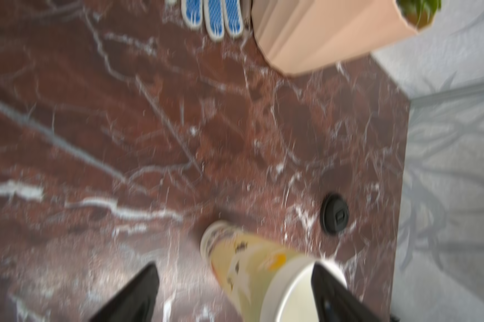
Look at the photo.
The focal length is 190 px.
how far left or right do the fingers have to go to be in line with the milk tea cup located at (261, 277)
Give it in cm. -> Right 2.1 cm.
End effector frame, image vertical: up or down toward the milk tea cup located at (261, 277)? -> Down.
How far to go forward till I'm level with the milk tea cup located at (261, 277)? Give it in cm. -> About 3.4 cm.
